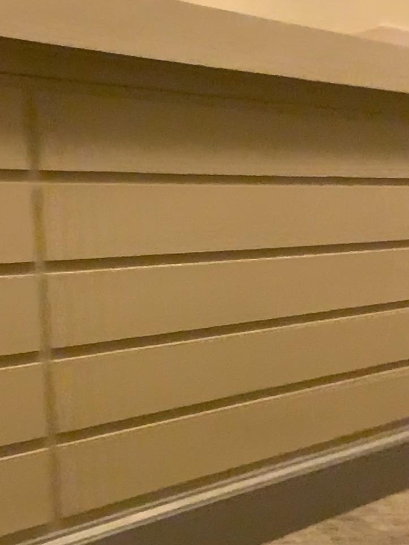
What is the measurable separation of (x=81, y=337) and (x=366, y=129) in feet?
6.75

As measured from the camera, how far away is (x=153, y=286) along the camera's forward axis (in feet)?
11.4

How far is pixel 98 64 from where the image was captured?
10.6 ft

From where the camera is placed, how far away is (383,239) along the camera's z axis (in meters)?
4.69

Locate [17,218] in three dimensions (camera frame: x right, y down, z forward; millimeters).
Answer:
(-624, -181, 3006)

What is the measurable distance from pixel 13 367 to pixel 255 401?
1.31 metres

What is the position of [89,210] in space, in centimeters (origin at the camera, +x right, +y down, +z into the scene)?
(-41, -22, 324)

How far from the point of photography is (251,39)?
12.4 ft

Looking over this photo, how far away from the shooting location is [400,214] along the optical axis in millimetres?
4804

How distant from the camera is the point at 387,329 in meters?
4.74

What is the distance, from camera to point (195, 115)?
3.65 m

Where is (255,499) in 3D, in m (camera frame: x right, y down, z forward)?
(0.22, 0.97, 3.85)

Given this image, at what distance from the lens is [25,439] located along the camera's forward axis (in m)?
3.03

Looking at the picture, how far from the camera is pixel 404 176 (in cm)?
483
